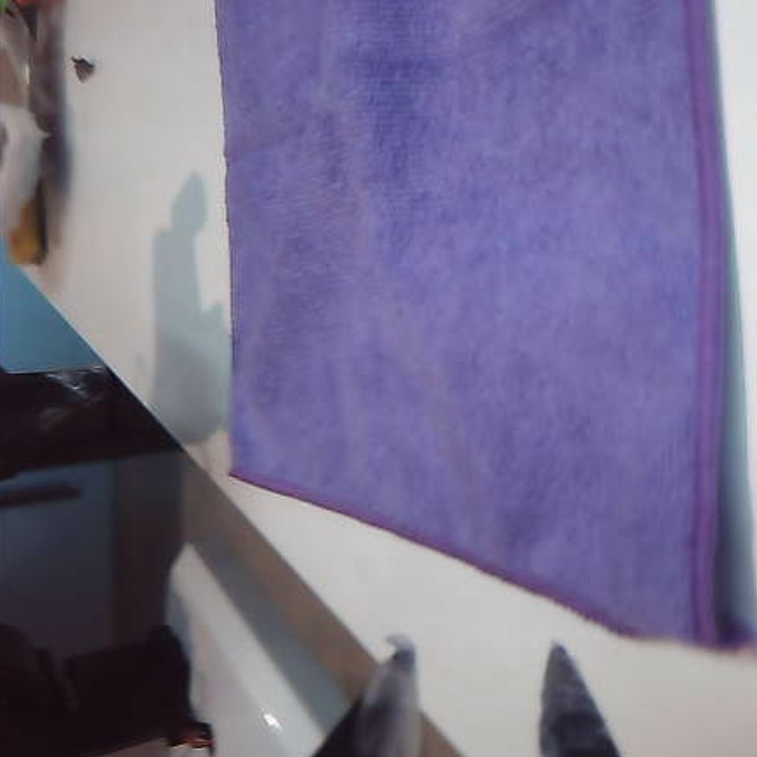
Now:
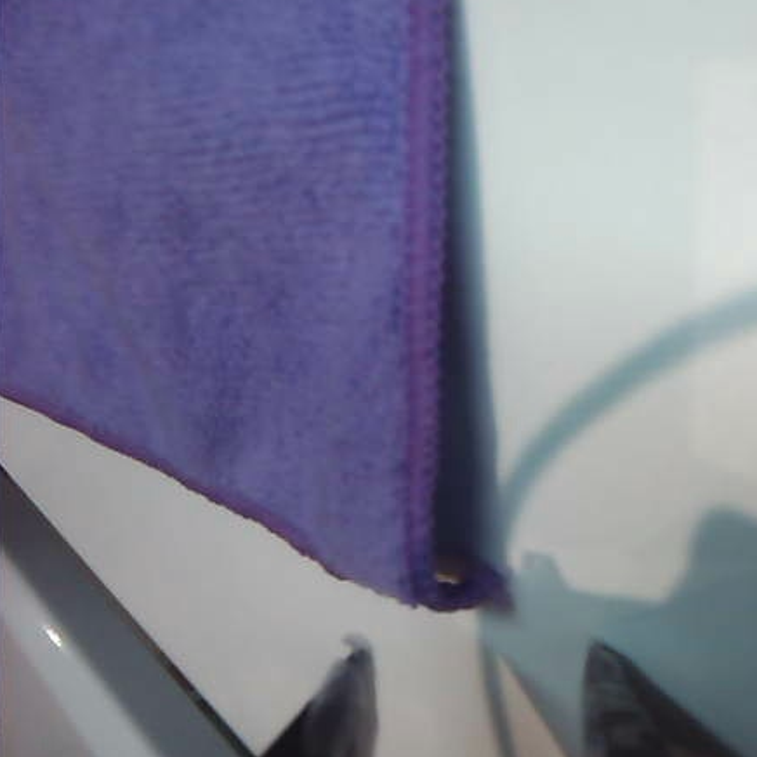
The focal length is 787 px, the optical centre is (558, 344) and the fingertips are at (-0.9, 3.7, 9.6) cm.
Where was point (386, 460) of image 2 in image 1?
[676, 536]
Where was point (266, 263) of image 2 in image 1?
[579, 400]
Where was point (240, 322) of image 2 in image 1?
[551, 442]
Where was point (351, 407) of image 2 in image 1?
[647, 498]
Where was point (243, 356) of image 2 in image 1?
[550, 467]
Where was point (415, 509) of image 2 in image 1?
[700, 571]
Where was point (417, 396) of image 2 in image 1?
[702, 489]
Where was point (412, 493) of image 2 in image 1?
[697, 559]
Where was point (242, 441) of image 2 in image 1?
[539, 532]
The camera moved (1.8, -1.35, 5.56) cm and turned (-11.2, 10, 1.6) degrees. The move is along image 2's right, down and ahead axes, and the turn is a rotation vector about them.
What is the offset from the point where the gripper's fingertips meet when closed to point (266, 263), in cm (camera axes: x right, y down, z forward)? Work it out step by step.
In image 1: (579, 400)
Lens distortion: small
Without the rotation = (579, 400) rotated by (11.2, -10, -1.6) degrees = (440, 246)
Shift in x = 440 − 266 = 174 px
Pixels from centre = 440 − 558 = -118 px
Depth = (focal length × move right − pixels from centre × move ahead) / shift = (787 × 1.8 − (-118) × 5.56) / 174 = (1416.6 − (-656.08)) / 174 = 2072.68 / 174 = 11.9 cm
Right of the camera = (x − centre x) × depth / focal length = (266 − 558) × 11.9 / 787 = -4.4 cm
Down from the camera = (y − centre y) × depth / focal length = (263 − 344) × 11.9 / 787 = -1.2 cm
From the fingertips = (right, down, depth) − fingertips = (-4.4, -1.2, 11.9) − (-0.9, 3.7, 9.6) = (-3.5, -4.9, 2.3) cm
Between the fingers? no
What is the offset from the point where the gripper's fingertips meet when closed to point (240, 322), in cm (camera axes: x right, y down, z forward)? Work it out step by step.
In image 1: (551, 442)
Lens distortion: small
Without the rotation = (551, 442) rotated by (11.2, -10, -1.6) degrees = (413, 290)
Shift in x = 413 − 240 = 173 px
Pixels from centre = 413 − 558 = -145 px
Depth = (focal length × move right − pixels from centre × move ahead) / shift = (787 × 1.8 − (-145) × 5.56) / 173 = (1416.6 − (-806.2)) / 173 = 2222.8 / 173 = 12.8 cm
Right of the camera = (x − centre x) × depth / focal length = (240 − 558) × 12.8 / 787 = -5.2 cm
Down from the camera = (y − centre y) × depth / focal length = (322 − 344) × 12.8 / 787 = -0.4 cm
From the fingertips = (right, down, depth) − fingertips = (-5.2, -0.4, 12.8) − (-0.9, 3.7, 9.6) = (-4.3, -4.1, 3.2) cm
Between the fingers? no
